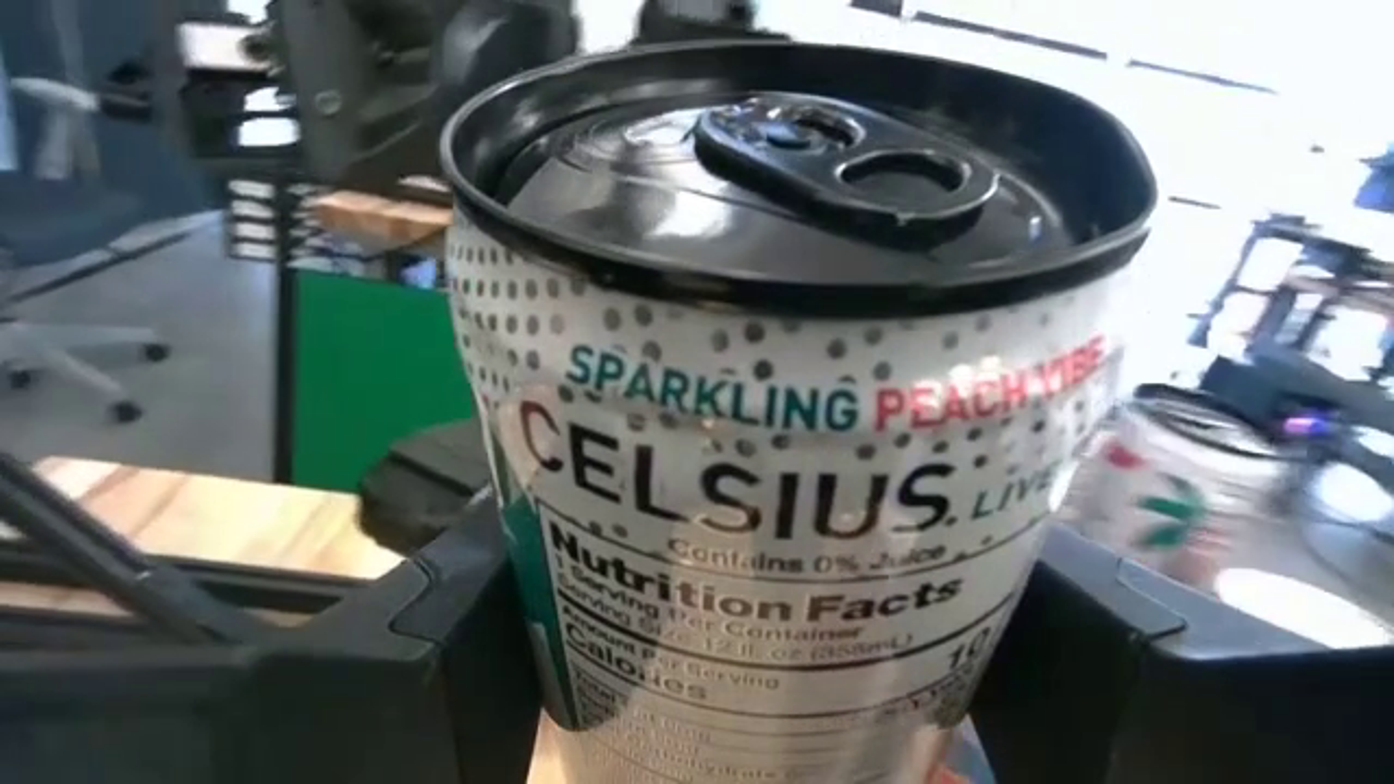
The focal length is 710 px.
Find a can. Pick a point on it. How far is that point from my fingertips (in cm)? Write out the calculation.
Where the fingertips would meet: pixel (762, 503), depth ≈ 10.9 cm
Can: pixel (796, 238), depth ≈ 6.0 cm
Forward = object depth − fingertip depth = 6.0 − 10.9 = -4.9 cm
Right of the fingertips ≈ -0.2 cm
Down from the fingertips ≈ -3.1 cm
Straight-line distance = √(forward² + right² + down²) = √((-4.9)² + (-0.2)² + (-3.1)²) = 5.8 cm
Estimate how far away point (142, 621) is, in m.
0.421
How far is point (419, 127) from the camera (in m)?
0.174
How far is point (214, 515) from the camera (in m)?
0.543
